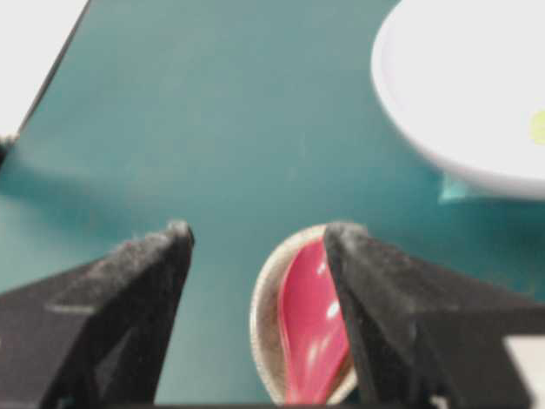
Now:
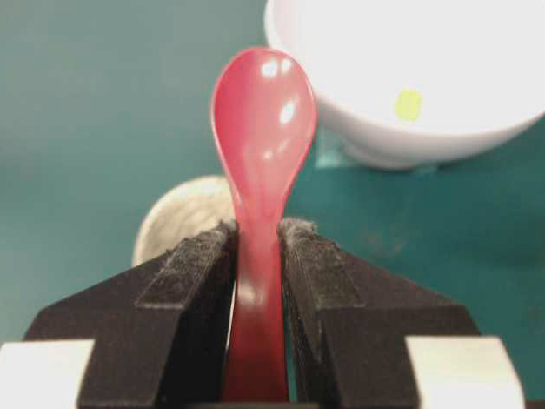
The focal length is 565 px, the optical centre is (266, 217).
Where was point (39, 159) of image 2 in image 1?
[178, 206]
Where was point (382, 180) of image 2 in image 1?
[517, 212]
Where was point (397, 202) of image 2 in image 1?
[534, 237]
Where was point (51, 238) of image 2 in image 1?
[186, 282]
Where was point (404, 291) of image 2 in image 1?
on the gripper
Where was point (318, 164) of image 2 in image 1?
[442, 198]
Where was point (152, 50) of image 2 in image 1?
[280, 89]
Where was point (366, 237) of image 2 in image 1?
[495, 278]
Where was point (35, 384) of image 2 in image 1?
out of view
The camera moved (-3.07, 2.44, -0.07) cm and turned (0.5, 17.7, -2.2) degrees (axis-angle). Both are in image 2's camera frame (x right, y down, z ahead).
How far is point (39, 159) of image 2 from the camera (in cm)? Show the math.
Same point in image 1: (178, 206)
Lens distortion: small
Corrected for the turn = (178, 206) rotated by (-0.5, -17.7, 2.2) degrees = (-16, 203)
Parallax in x = -16 - 39 = -55 px
Pixels from centre = -16 - 266 = -282 px
Depth = (focal length · move right - pixels from centre · move ahead) / parallax = (565 · (-3.07) - (-282) · (-0.07)) / (-55) = (-1734.55 - 19.74) / (-55) = -1754.29 / (-55) = 31.9 cm
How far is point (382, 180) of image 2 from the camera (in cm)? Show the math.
Same point in image 1: (517, 212)
Lens distortion: small
Corrected for the turn = (517, 212) rotated by (-0.5, -17.7, 2.2) degrees = (328, 223)
Parallax in x = 328 - 382 = -54 px
Pixels from centre = 328 - 266 = 62 px
Depth = (focal length · move right - pixels from centre · move ahead) / parallax = (565 · (-3.07) - 62 · (-0.07)) / (-54) = (-1734.55 - (-4.34)) / (-54) = -1730.21 / (-54) = 32.0 cm
